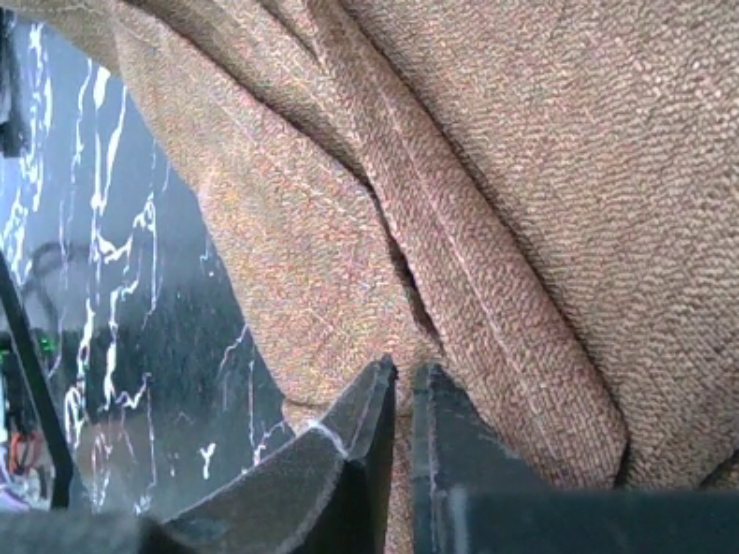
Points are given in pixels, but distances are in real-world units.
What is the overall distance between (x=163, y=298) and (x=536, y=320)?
0.624ft

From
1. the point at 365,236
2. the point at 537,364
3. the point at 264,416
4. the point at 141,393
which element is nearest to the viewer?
the point at 537,364

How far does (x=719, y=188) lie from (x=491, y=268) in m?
0.04

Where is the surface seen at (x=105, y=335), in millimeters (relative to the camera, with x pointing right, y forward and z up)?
(-111, 355, -25)

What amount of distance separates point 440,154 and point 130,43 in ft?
0.41

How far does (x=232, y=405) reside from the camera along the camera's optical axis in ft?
0.81

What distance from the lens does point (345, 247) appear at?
6.61 inches

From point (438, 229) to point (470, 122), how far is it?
0.064 ft

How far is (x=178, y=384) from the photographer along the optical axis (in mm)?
284

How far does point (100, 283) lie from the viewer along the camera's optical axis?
35.6 centimetres

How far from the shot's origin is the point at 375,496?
12.3 cm

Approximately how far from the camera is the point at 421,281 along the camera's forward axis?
0.468 feet

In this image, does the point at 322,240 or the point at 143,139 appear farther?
the point at 143,139

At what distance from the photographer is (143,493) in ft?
1.07

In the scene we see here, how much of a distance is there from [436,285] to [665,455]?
0.156 ft

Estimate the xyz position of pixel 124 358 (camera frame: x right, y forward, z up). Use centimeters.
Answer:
(-9.7, 33.3, -3.3)

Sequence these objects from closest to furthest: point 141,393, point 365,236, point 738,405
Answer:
point 738,405 → point 365,236 → point 141,393

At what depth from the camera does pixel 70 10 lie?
0.807 ft

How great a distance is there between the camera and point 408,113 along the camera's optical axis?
0.15 meters

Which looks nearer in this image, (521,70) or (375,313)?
(521,70)

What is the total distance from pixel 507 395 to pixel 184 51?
131 millimetres

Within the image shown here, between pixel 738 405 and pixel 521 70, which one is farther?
pixel 521 70

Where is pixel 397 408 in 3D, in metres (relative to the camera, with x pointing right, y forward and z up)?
(0.006, 0.152, -0.025)
